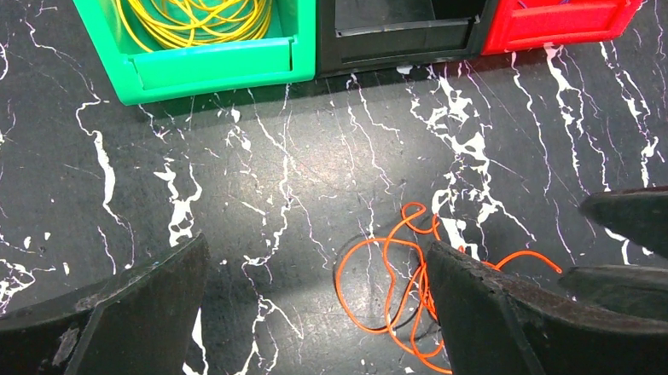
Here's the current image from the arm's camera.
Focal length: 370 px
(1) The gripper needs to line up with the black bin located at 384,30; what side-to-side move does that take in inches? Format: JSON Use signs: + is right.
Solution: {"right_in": 1.7}
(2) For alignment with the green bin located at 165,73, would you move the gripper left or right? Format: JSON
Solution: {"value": "left"}
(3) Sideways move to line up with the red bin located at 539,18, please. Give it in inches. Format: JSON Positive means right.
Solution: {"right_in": 6.0}
